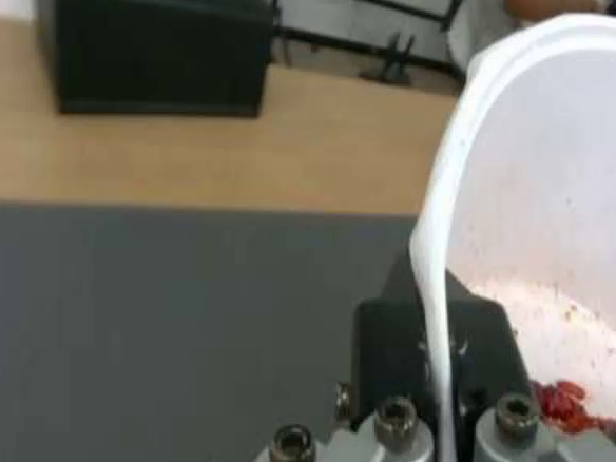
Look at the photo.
Q1. From this vantage point, how far off is point (116, 111)?
A1. 52 cm

Q2. Which is the closer of the two, point (156, 289) or point (269, 87)?
A2. point (156, 289)

Q3. Please compute the straight-line distance between point (116, 111) and point (269, 87).
A3. 20 cm

